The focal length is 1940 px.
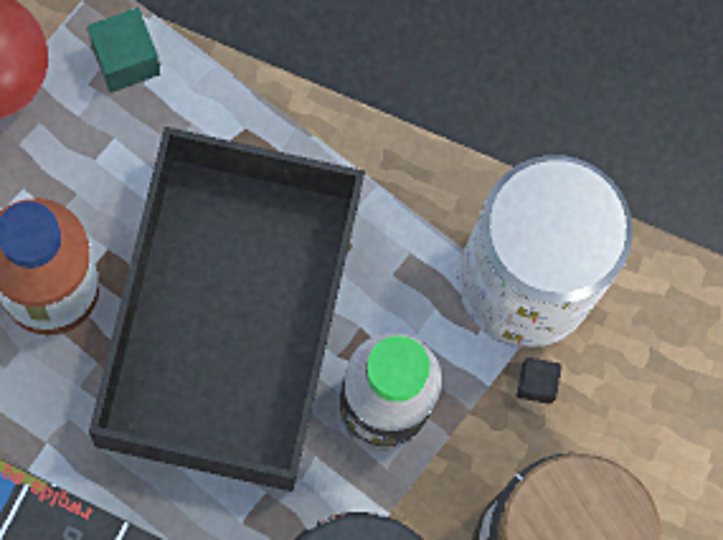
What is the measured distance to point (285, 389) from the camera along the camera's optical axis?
1025 mm

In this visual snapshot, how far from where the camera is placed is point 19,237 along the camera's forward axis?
0.928 metres

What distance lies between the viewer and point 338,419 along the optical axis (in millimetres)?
1026

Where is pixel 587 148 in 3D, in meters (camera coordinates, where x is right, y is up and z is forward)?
(0.199, 0.107, 1.728)

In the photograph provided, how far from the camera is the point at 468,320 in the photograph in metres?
1.044

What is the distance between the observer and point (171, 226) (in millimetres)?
1044

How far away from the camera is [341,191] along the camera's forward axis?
1043mm

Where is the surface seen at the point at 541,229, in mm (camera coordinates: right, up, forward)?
(87, 19, 944)

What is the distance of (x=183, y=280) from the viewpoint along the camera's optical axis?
40.82 inches

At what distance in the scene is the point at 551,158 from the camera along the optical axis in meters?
0.955

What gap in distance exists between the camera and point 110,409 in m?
1.012
